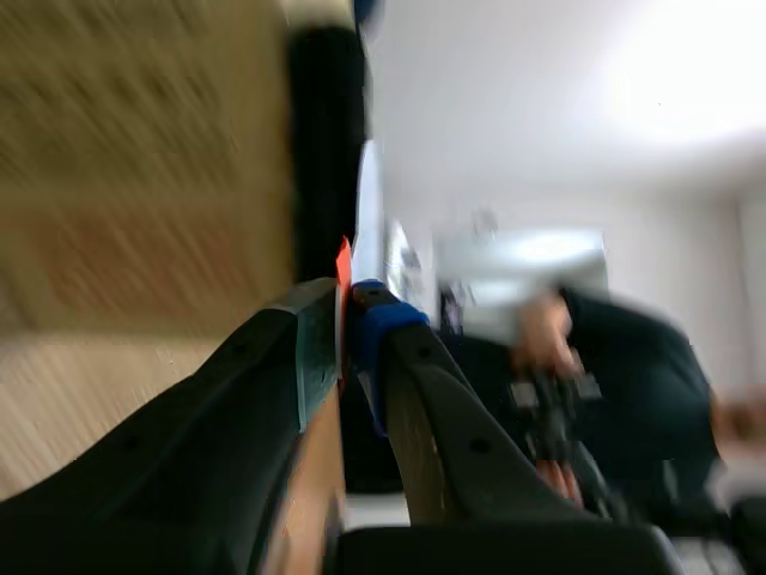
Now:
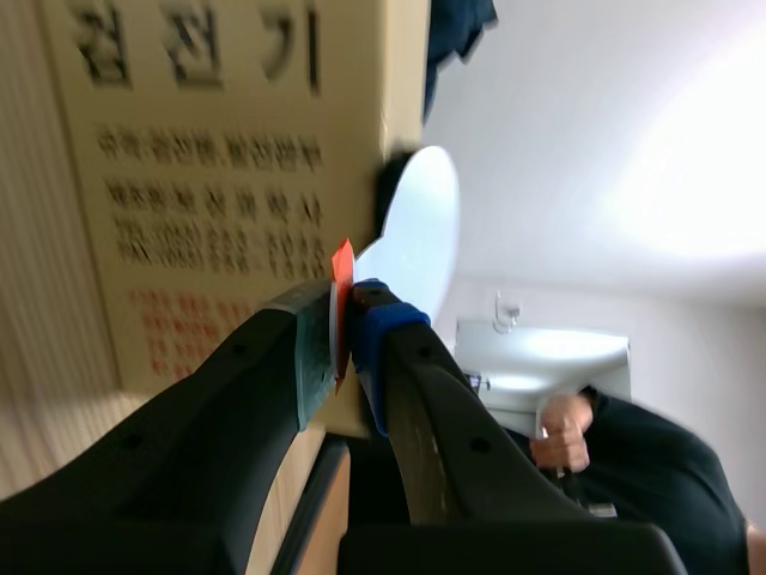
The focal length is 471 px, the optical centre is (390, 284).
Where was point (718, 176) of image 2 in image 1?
[692, 54]
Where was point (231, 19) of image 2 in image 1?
out of view
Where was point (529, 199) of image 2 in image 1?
[497, 98]
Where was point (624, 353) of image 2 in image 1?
[599, 249]
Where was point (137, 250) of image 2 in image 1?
[5, 168]
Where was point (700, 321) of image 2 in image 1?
[673, 210]
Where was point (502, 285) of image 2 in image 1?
[476, 192]
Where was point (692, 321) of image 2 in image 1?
[665, 211]
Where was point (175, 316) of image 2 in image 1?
[74, 243]
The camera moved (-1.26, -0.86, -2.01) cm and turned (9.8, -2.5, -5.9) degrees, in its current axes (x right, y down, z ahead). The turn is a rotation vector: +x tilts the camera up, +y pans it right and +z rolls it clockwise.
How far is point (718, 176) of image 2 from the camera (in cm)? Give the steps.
Match in image 1: (692, 54)
Lens distortion: small
Without the rotation = (692, 54) rotated by (-9.8, 2.5, 5.9) degrees = (720, 173)
Parallax in y = 173 - 176 = -3 px, too small to triangulate
Estimated depth ~ 145.9 cm
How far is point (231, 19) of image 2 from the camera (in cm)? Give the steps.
Match in image 1: out of view, so can't triangulate
Estimated depth ~ 12.2 cm
